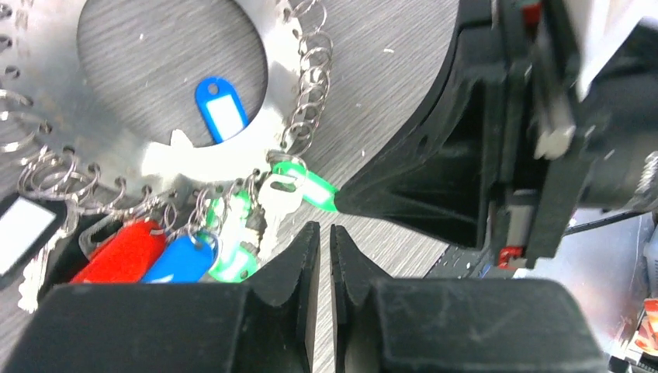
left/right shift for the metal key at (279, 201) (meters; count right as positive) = -0.026
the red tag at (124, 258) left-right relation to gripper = left
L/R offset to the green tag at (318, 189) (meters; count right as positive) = -0.004
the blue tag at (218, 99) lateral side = left
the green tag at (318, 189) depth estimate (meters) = 0.196
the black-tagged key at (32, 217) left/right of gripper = left
